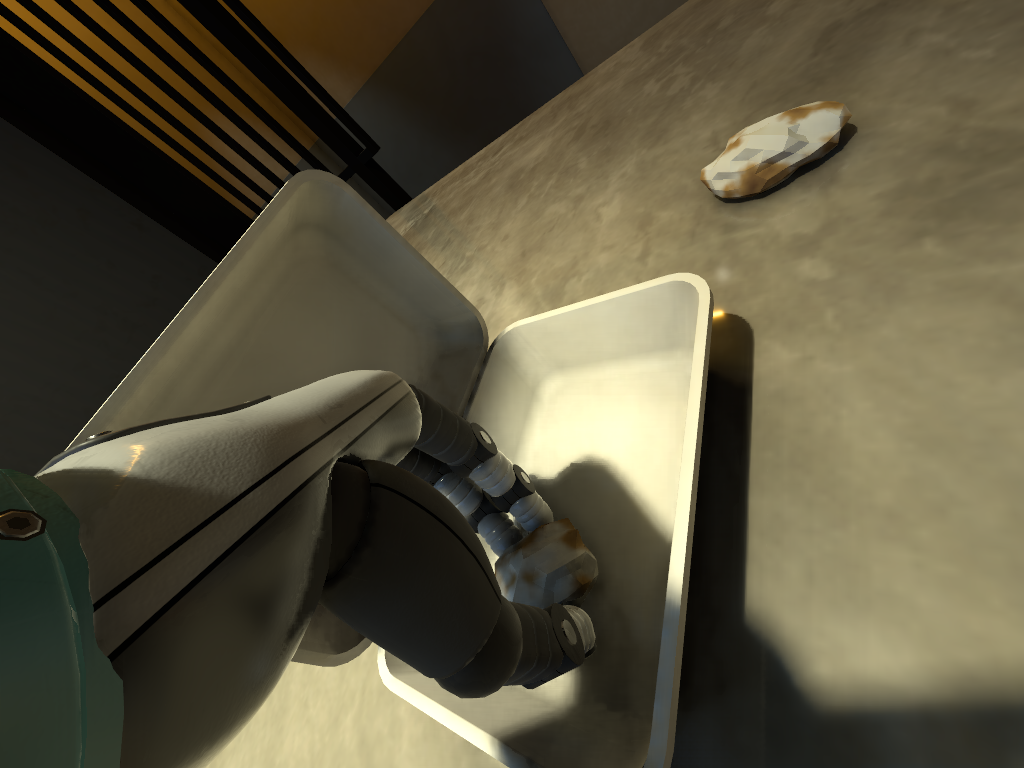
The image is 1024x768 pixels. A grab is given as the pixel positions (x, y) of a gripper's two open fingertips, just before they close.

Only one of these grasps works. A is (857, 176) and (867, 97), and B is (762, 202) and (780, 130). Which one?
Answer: B

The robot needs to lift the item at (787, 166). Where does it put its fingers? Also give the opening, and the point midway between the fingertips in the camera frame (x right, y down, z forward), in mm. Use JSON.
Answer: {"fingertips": [[689, 205], [875, 102]], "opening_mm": 88, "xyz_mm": [137, -118, 229]}

